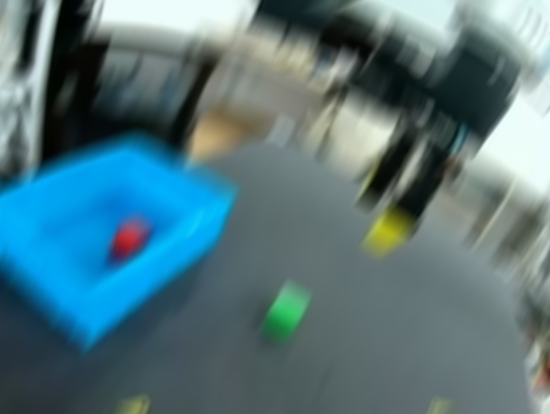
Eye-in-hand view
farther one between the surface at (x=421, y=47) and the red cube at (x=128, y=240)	The surface at (x=421, y=47)
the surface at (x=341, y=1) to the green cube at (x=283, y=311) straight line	3.348 meters
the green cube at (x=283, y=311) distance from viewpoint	0.370 meters
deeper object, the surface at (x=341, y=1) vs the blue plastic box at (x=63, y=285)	The surface at (x=341, y=1)
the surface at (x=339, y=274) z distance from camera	0.512 meters
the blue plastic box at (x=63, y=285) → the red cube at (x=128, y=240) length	0.107 meters
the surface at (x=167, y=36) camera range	2.456 meters
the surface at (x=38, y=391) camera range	0.224 meters
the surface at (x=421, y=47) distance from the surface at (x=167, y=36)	2.054 meters
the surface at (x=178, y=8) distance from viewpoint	2.379 meters
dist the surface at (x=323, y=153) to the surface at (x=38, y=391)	0.821 meters
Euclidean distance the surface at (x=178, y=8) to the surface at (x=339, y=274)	2.539 meters
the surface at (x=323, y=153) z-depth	0.938 meters
